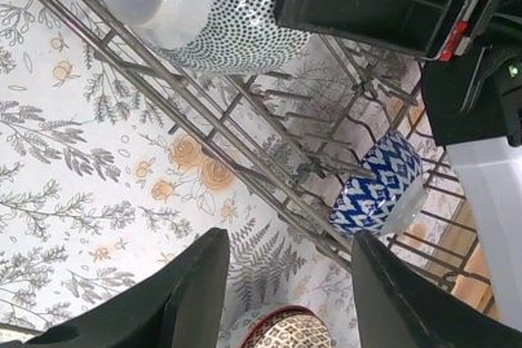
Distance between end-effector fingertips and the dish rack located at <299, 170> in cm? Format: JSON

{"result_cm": 35.3}

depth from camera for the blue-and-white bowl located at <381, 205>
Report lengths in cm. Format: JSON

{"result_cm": 44.7}

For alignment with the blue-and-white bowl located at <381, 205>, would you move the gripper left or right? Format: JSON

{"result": "right"}

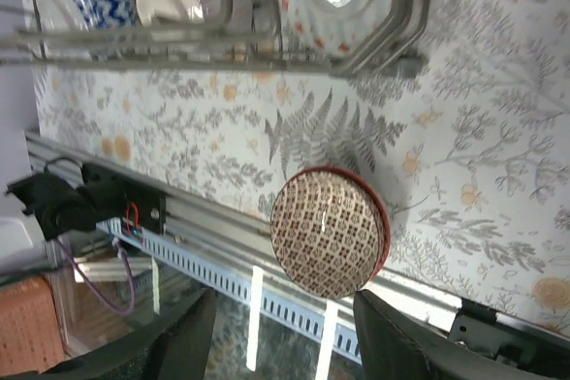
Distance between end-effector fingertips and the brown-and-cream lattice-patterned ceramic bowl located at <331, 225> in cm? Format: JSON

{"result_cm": 18.8}

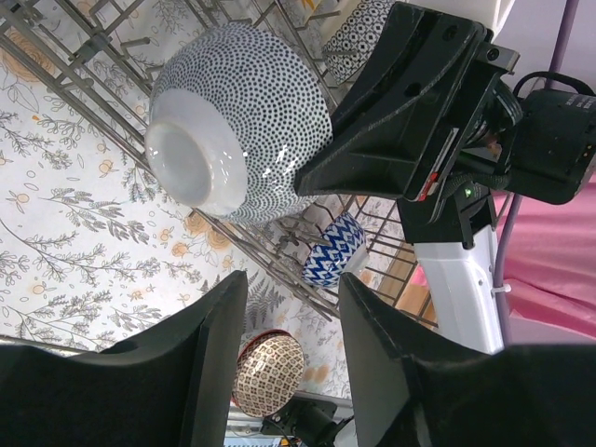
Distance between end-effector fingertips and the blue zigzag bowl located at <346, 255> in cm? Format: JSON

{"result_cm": 32.8}

